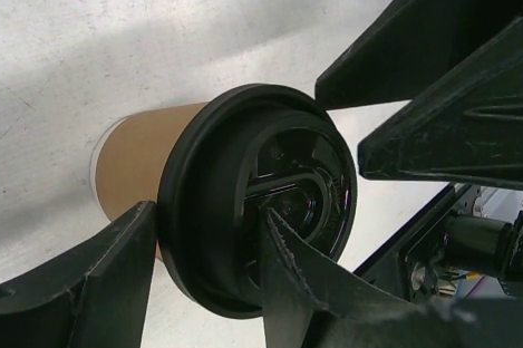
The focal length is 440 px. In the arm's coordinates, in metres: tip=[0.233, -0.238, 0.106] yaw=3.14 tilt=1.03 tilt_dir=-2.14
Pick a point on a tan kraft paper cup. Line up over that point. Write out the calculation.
Tan kraft paper cup: pixel (128, 164)
Going straight down, the gripper lands at: (204, 215)
Error right in the image ≈ -0.002 m
Error up in the image ≈ 0.015 m
Image right, in the arm's axes = (cos(yaw), sin(yaw)) = (cos(3.14), sin(3.14)) = (-1.000, 0.002)
Image up, in the arm's axes = (-sin(yaw), cos(yaw)) = (-0.002, -1.000)
Move = error right × image right + error up × image up = -0.002 × (-1.000, 0.002) + 0.015 × (-0.002, -1.000) = (0.002, -0.015) m
New position = tip + move = (0.233, -0.238) + (0.002, -0.015) = (0.235, -0.253) m
Length of the move = √(0.002² + (-0.015)²) = 0.015 m
Lined up to begin with (within 0.02 m)? 0.015 < 0.02, so yes
